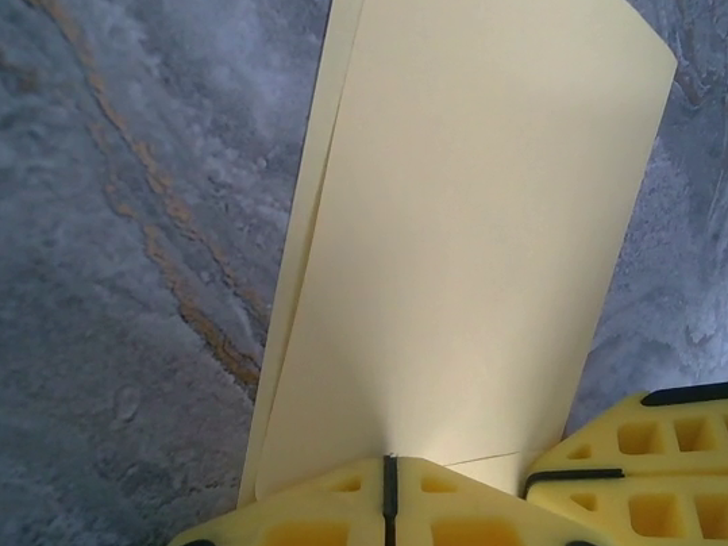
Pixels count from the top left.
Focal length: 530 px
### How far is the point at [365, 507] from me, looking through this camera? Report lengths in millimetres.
Around 71 mm.

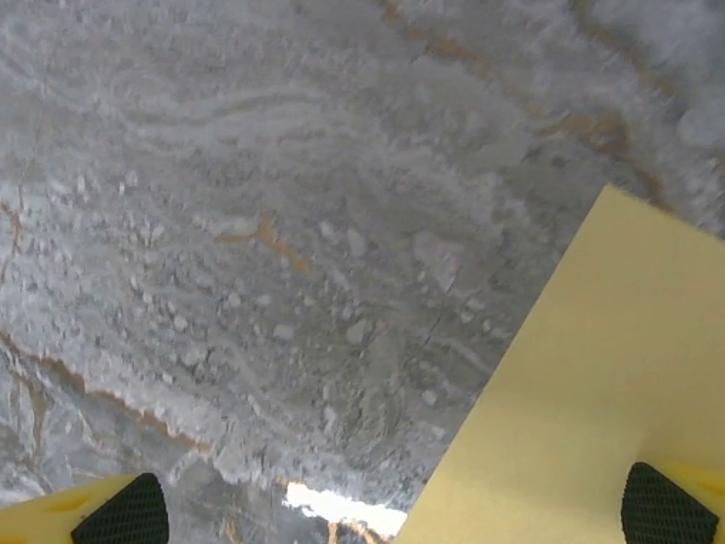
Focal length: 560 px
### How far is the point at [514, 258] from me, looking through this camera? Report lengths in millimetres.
Around 95 mm.

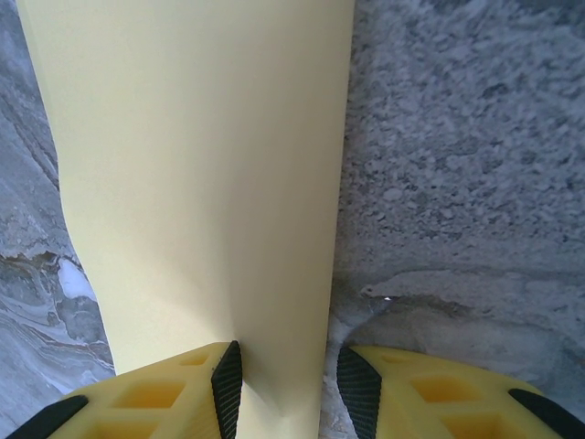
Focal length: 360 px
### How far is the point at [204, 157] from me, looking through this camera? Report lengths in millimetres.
Around 84 mm.

